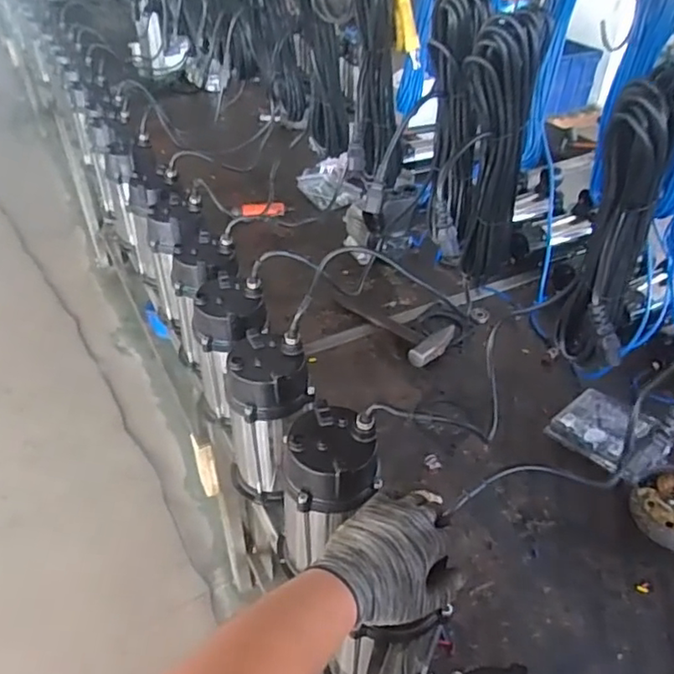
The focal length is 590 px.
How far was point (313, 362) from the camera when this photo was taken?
120.0cm

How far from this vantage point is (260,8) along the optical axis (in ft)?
4.06

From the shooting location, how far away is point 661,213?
1.00 m

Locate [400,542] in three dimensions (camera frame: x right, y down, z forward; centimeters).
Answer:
(5.9, 19.2, 55.1)

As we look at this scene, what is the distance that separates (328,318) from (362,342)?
104mm

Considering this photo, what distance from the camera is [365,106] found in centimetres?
98.8

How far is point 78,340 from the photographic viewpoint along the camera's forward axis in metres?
2.45

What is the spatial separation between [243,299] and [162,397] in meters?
1.38

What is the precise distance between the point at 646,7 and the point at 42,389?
7.042ft

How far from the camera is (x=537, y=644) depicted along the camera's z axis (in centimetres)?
79.2

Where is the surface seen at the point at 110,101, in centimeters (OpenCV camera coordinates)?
(-61.3, -63.5, 160.2)

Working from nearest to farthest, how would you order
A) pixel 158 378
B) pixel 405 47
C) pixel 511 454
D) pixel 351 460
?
pixel 351 460, pixel 405 47, pixel 511 454, pixel 158 378

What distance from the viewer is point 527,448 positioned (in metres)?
1.10

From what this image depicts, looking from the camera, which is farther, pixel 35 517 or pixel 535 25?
pixel 35 517

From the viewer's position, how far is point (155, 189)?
1.25 metres

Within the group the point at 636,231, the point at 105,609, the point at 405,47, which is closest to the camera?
the point at 636,231

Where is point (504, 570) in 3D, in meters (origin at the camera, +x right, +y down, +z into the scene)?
(0.249, 0.348, 0.877)

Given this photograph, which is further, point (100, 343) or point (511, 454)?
point (100, 343)

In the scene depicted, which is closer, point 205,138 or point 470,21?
point 470,21

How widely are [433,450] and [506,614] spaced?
0.988 ft

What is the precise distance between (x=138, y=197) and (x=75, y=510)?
1029 millimetres

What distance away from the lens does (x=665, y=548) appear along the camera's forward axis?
91.4 centimetres

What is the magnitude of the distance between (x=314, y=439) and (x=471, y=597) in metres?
0.34
